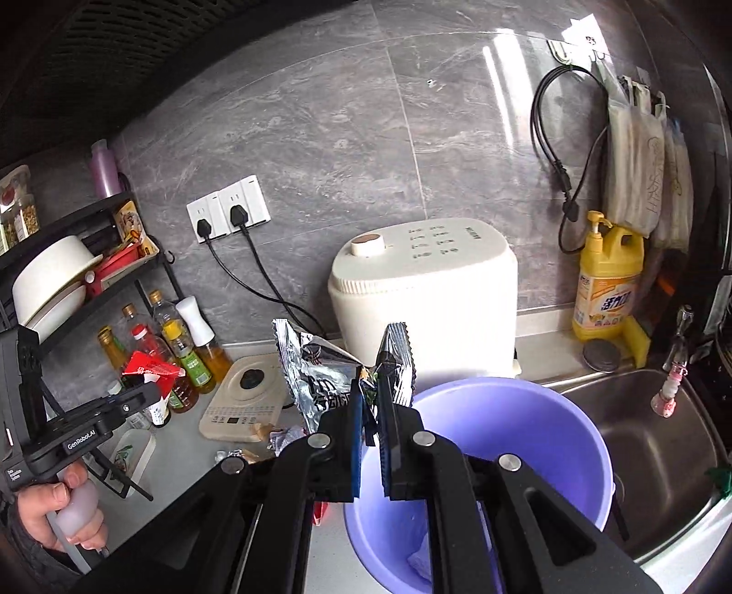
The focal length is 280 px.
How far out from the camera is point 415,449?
2.96 inches

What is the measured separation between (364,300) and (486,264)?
110 mm

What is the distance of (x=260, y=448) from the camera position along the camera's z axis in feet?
1.311

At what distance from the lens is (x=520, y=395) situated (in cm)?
20.8

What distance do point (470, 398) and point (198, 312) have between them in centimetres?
53.5

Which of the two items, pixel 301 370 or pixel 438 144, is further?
pixel 438 144

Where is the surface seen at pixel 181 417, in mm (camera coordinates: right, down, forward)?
(-410, 233, 496)

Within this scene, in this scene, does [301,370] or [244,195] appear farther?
[244,195]

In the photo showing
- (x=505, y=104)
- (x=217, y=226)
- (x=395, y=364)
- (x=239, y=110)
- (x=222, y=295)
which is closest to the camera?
(x=395, y=364)

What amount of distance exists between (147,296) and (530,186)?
2.873ft

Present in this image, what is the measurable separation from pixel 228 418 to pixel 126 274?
341 mm

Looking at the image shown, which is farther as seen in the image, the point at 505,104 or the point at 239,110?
the point at 239,110

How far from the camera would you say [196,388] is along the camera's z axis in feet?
1.794

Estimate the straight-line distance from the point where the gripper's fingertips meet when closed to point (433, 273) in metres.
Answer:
0.131

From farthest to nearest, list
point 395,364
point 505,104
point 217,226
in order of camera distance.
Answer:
point 217,226, point 505,104, point 395,364

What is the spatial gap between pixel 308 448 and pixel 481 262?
205 mm

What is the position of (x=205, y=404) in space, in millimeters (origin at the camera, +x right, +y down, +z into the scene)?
(-353, 201, 524)

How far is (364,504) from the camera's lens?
167 mm

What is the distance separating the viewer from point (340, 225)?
44.5 cm

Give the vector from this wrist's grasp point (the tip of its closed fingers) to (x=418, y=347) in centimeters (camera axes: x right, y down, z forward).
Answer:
(4.7, -0.4, 12.8)

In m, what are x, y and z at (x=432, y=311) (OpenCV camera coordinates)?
(0.057, -0.002, 0.237)

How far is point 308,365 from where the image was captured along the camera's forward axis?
0.456ft

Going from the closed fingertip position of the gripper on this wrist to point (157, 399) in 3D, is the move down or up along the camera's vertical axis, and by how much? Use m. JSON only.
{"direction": "down", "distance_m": 0.035}

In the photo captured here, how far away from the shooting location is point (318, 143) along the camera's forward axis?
375 mm

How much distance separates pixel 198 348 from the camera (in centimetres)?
54.0

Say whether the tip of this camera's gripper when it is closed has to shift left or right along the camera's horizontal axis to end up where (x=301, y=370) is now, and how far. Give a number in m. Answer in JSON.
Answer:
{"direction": "left", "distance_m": 0.034}

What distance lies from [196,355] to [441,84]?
2.268 feet
